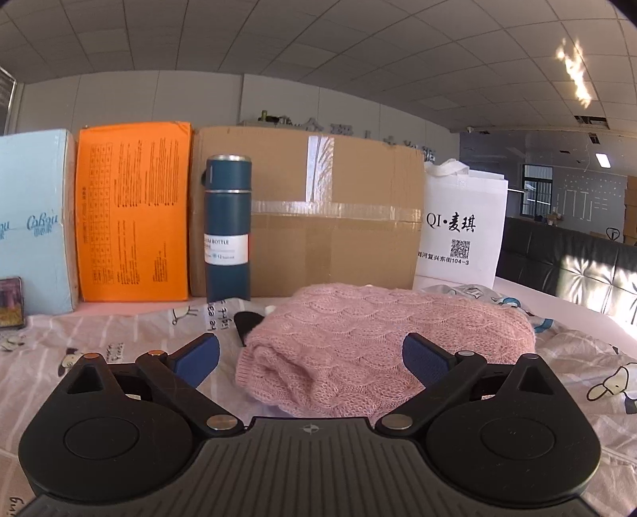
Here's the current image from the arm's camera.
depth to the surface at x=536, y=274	4.1 ft
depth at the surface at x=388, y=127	15.2 ft
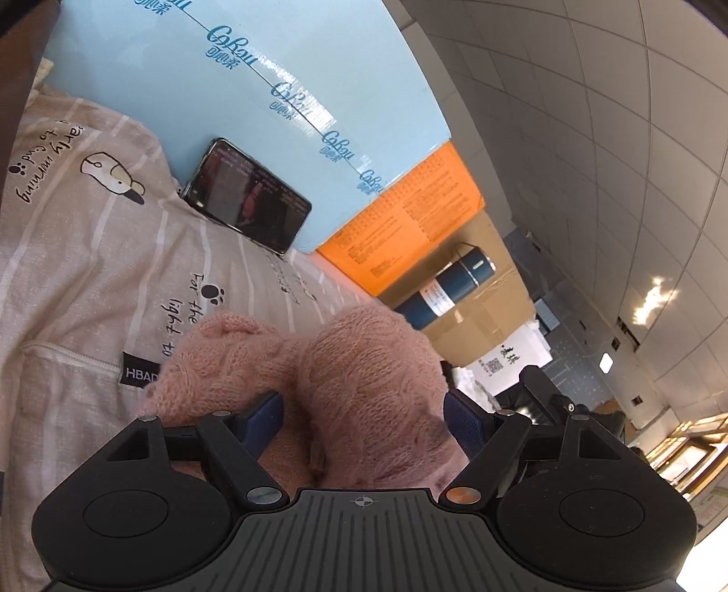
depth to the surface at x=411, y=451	0.4 ft
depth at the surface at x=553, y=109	7.7 ft
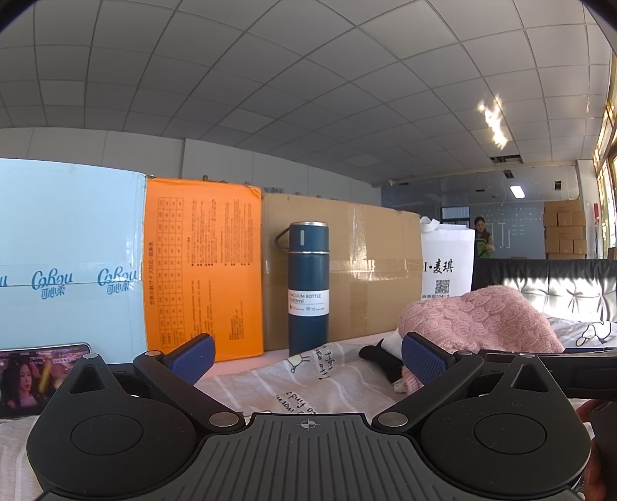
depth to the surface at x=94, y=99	7.0 ft
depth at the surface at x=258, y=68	7.3 ft
